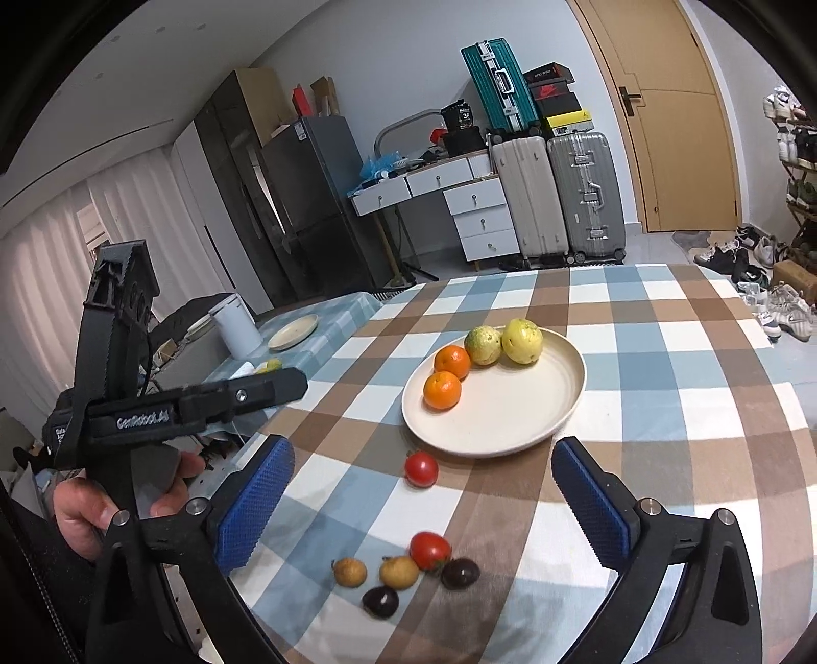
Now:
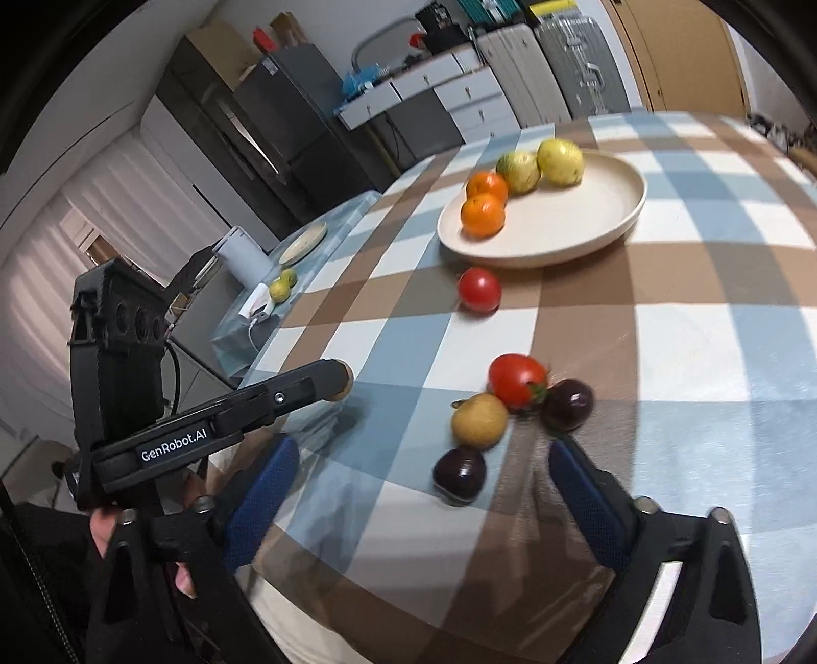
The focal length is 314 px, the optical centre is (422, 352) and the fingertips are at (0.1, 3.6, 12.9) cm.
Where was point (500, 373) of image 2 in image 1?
[417, 545]
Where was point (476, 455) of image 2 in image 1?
[393, 593]
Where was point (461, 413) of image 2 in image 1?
[386, 567]
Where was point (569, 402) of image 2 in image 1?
[459, 575]
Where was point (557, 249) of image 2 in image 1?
[487, 452]
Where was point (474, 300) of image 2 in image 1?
[415, 477]
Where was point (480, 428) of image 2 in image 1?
[398, 579]
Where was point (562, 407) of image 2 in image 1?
[453, 578]
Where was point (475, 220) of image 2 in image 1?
[434, 396]
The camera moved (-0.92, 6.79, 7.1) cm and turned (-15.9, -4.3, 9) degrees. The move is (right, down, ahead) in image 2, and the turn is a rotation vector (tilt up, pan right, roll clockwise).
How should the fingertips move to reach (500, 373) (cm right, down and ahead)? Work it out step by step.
Match in image 1: (417, 545)
Lens distortion: too large to triangulate
Estimated depth ≈ 15.3 cm
Right of the camera = (x - centre x) · depth / focal length = (500 - 422) · 15.3 / 314 = 3.8 cm
Down from the camera = (y - centre y) · depth / focal length = (373 - 352) · 15.3 / 314 = 1.0 cm
Offset = (right, down, depth) - fingertips = (3.8, 1.0, 15.3) - (0.1, 3.6, 12.9) = (3.7, -2.6, 2.4) cm
If I closed now, would that point be between the fingertips? no
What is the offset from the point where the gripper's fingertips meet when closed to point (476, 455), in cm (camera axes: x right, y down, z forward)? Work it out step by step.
Match in image 1: (393, 593)
Lens distortion: significant, but it mostly cancels in the depth
With the camera's turn undone = (393, 593) rotated by (15.9, 4.3, -9) degrees = (445, 476)
Shift in x = 445 - 476 = -31 px
Pixels from centre = 445 - 422 = 23 px
Depth = (focal length · move right - pixels from centre · move ahead) / shift = (314 · (-0.92) - 23 · 7.1) / (-31) = (-288.88 - 163.3) / (-31) = -452.18 / (-31) = 14.6 cm
Right of the camera ≈ 2.7 cm
Down from the camera ≈ 5.0 cm
Offset = (right, down, depth) - fingertips = (2.7, 5.0, 14.6) - (0.1, 3.6, 12.9) = (2.6, 1.4, 1.7) cm
If I closed now, would that point be between the fingertips? maybe
